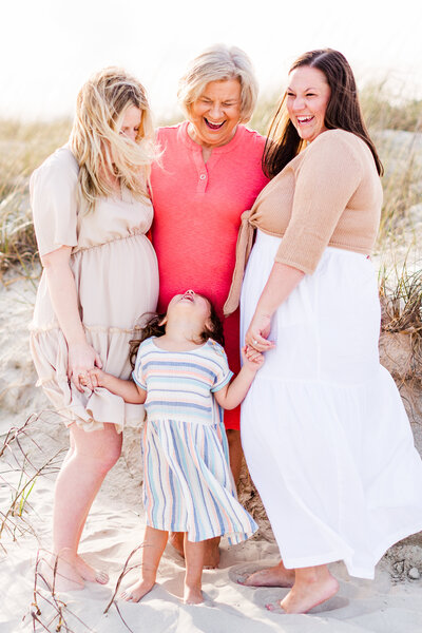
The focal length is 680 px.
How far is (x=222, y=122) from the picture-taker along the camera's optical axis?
2.99 m

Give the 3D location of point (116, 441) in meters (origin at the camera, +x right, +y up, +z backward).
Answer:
(-0.41, -0.54, -2.96)

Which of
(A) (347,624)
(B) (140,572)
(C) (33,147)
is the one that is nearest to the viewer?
(A) (347,624)

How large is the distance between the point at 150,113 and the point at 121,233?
52 centimetres

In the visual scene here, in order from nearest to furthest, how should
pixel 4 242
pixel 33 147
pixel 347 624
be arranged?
pixel 347 624
pixel 4 242
pixel 33 147

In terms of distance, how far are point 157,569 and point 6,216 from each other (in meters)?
3.39

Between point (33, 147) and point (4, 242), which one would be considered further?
point (33, 147)

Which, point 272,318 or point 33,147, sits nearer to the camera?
point 272,318

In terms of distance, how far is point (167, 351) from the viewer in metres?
2.82

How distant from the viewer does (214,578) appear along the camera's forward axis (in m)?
3.17

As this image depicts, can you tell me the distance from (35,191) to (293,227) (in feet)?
3.43

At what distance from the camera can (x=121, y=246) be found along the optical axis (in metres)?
2.90

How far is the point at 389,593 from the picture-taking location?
307 cm

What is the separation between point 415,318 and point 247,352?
4.61 feet

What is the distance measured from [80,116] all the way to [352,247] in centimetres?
123

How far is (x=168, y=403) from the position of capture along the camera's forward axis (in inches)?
111

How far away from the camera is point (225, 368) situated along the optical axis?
2857 millimetres

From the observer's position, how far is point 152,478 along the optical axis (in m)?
2.87

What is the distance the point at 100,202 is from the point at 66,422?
3.05ft

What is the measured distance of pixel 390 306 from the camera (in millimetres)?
3857

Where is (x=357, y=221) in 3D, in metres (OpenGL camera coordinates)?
(0.58, 0.38, -2.74)

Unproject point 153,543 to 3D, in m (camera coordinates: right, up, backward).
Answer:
(-0.25, -0.97, -2.93)

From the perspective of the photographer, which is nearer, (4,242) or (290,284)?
(290,284)
